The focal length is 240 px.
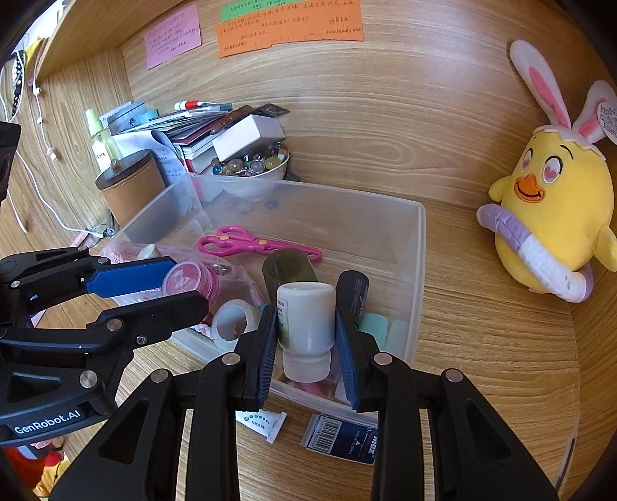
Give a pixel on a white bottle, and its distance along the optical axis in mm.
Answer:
[306,316], 106 mm

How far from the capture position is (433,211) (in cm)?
28.2

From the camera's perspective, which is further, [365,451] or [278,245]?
[278,245]

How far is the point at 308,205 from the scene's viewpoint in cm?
21.6

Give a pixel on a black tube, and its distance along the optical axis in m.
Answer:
(353, 293), 0.175 m

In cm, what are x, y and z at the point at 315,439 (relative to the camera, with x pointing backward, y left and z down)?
(-12.3, -0.8, 11.9)

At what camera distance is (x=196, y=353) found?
0.165 metres

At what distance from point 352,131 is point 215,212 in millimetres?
205

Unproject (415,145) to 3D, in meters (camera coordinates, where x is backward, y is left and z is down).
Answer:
(-0.259, -0.143, -0.143)

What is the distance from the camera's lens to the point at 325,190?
0.197 m

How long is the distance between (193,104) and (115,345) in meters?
0.379

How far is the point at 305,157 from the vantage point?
0.330 meters

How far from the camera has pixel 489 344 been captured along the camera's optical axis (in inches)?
6.00

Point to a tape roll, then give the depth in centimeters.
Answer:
(233,321), 16.5 centimeters

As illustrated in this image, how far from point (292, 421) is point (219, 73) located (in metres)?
0.432

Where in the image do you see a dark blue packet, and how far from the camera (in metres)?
(341,437), 0.121 metres

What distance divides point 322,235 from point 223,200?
0.122 meters

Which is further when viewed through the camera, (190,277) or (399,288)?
(399,288)

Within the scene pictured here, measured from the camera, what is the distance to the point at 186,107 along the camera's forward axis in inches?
12.02

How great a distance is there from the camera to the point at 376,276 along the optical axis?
0.218 m
